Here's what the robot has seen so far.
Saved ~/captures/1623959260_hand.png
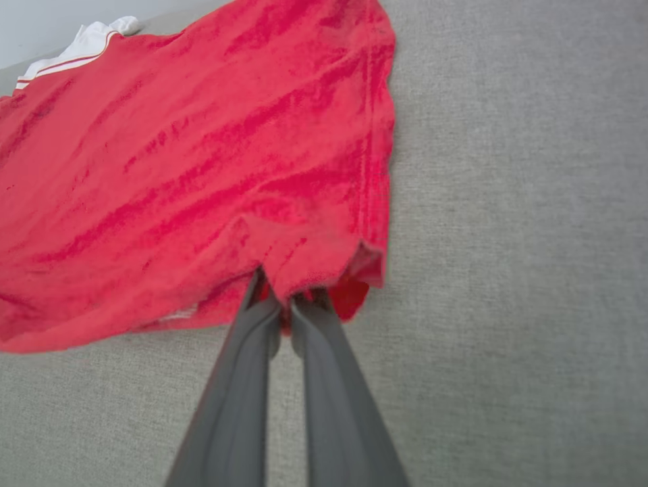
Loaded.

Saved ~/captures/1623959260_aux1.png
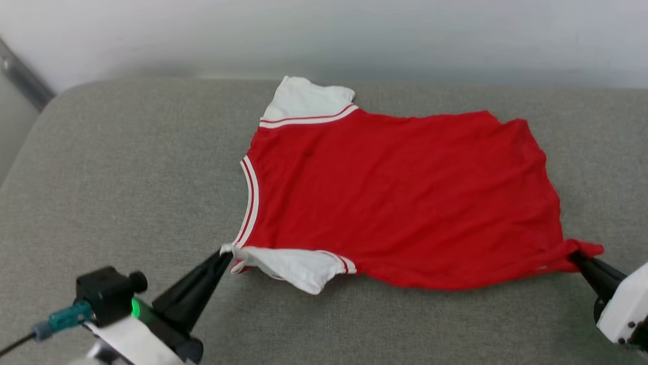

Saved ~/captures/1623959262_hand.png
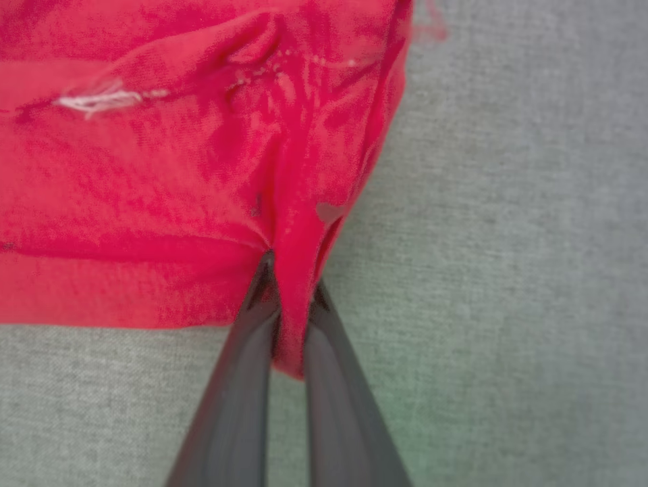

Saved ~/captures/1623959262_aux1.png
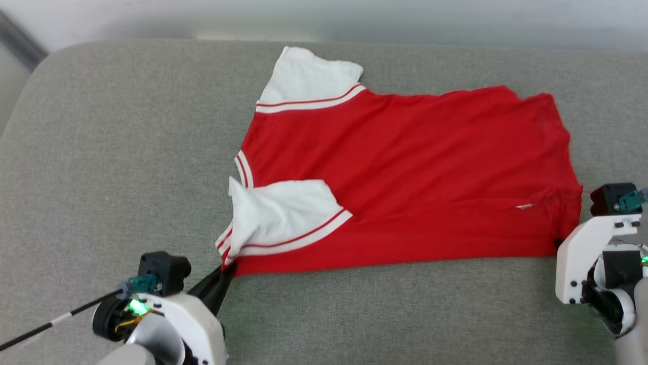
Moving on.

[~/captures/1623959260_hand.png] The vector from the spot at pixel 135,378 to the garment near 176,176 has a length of 135 millimetres.
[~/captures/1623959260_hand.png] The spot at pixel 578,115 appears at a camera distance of 188 millimetres.
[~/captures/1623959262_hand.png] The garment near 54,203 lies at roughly 82 millimetres from the camera.
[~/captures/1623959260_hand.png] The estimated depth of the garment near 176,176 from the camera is 224 millimetres.
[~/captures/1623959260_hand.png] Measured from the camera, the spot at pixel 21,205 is 254 millimetres away.
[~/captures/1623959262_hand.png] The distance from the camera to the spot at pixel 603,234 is 112 millimetres.
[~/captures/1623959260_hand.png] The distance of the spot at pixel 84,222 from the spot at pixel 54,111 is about 166 millimetres.
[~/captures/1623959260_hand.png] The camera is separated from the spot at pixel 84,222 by 229 millimetres.
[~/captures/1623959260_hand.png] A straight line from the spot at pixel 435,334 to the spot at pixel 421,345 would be 8 millimetres long.
